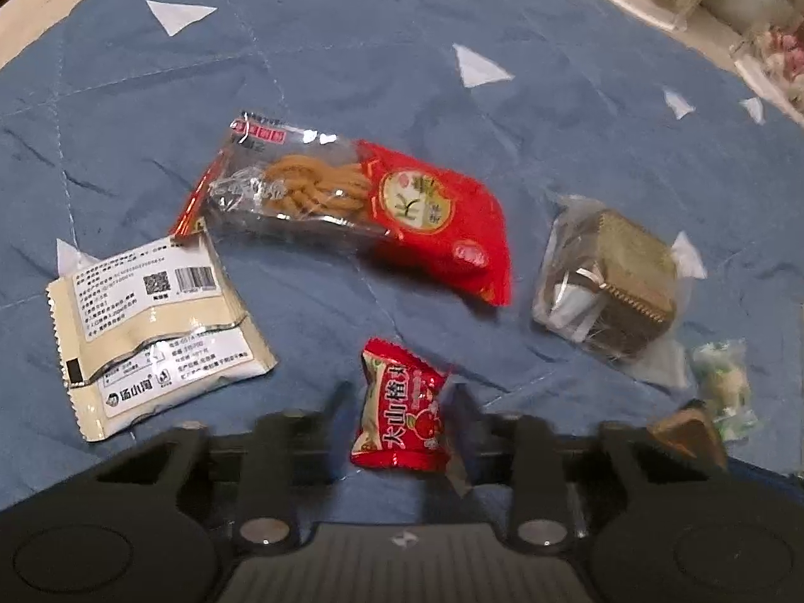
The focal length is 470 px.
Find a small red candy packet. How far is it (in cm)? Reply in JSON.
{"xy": [401, 414], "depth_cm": 15.5}
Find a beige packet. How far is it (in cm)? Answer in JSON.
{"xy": [152, 329], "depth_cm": 14.1}
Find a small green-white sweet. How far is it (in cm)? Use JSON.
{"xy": [723, 385], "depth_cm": 20.7}
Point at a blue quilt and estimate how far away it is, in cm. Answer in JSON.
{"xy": [341, 33], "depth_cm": 23.8}
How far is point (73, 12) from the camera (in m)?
0.19
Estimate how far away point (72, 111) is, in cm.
17.0
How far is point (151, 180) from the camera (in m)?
0.17
